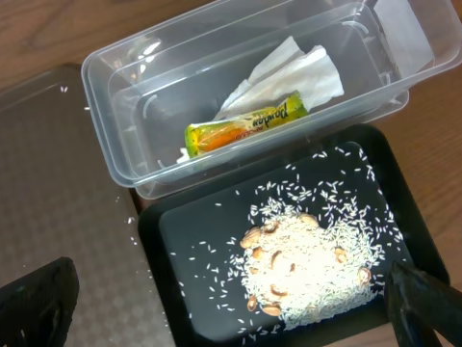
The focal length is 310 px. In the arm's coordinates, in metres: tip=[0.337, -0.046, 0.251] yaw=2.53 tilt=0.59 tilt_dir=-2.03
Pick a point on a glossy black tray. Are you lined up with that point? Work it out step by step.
Glossy black tray: at (183, 242)
Spot straight below the gripper: (251, 239)
Offset right in the picture ≈ -0.077 m
Offset up in the picture ≈ -0.004 m
Picture right, in the arm's axes = (cos(yaw), sin(yaw)) = (cos(2.53), sin(2.53)) = (-0.819, 0.574)
Picture up, in the arm's axes = (-sin(yaw), cos(yaw)) = (-0.574, -0.819)
Move = offset right * picture right + offset up * picture up = -0.077 * (-0.819, 0.574) + (-0.004) * (-0.574, -0.819) = (0.065, -0.041) m
Target = tip + move = (0.337, -0.046) + (0.065, -0.041) = (0.402, -0.087) m
Distance to move = sqrt(0.065^2 + (-0.041)^2) = 0.077 m
Lined up (within 0.02 m)? 0.077 >= 0.02, so no
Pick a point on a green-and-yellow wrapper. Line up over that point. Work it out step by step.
Green-and-yellow wrapper: at (249, 123)
Spot straight below the gripper: (251, 239)
Offset right in the picture ≈ 0.000 m
Offset up in the picture ≈ 0.122 m
Picture right, in the arm's axes = (cos(yaw), sin(yaw)) = (cos(2.53), sin(2.53)) = (-0.819, 0.574)
Picture up, in the arm's axes = (-sin(yaw), cos(yaw)) = (-0.574, -0.819)
Move = offset right * picture right + offset up * picture up = 0.000 * (-0.819, 0.574) + 0.122 * (-0.574, -0.819) = (-0.070, -0.100) m
Target = tip + move = (0.337, -0.046) + (-0.070, -0.100) = (0.267, -0.146) m
Distance to move = sqrt((-0.070)^2 + (-0.100)^2) = 0.122 m
Already lined up (within 0.02 m)? 0.122 >= 0.02, so no
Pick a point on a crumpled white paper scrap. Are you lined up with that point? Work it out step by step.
Crumpled white paper scrap: at (293, 71)
Spot straight below the gripper: (251, 239)
Offset right in the picture ≈ 0.047 m
Offset up in the picture ≈ 0.181 m
Picture right, in the arm's axes = (cos(yaw), sin(yaw)) = (cos(2.53), sin(2.53)) = (-0.819, 0.574)
Picture up, in the arm's axes = (-sin(yaw), cos(yaw)) = (-0.574, -0.819)
Move = offset right * picture right + offset up * picture up = 0.047 * (-0.819, 0.574) + 0.181 * (-0.574, -0.819) = (-0.142, -0.121) m
Target = tip + move = (0.337, -0.046) + (-0.142, -0.121) = (0.195, -0.167) m
Distance to move = sqrt((-0.142)^2 + (-0.121)^2) = 0.187 m
Lined up (within 0.02 m)? 0.187 >= 0.02, so no
